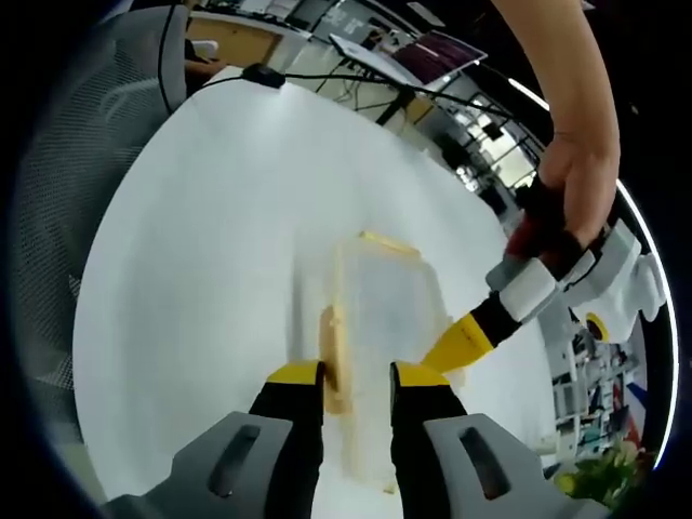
- distance camera pixel (441, 103)
- 399.7 centimeters.
- What's the distance to pixel (181, 244) from the camera position?
- 14.7 centimeters.
- Of the two, pixel (521, 414) and pixel (220, 316), which is closest to the camera?
- Pixel (220, 316).
- How far away from the viewer does pixel (330, 258) sit?
- 23.4 centimeters.
- At what distance from the camera does pixel (385, 158) appear?
- 44.8 centimeters.
- Is pixel (369, 154) nearer than 19 centimeters to the camera or not? Write 1 for yes and 0 for no.
- 0
- how far pixel (220, 316) from pixel (385, 158)
- 43.3 centimeters.
- Determine the distance from pixel (521, 414) to pixel (330, 258).
- 54.9 centimeters.
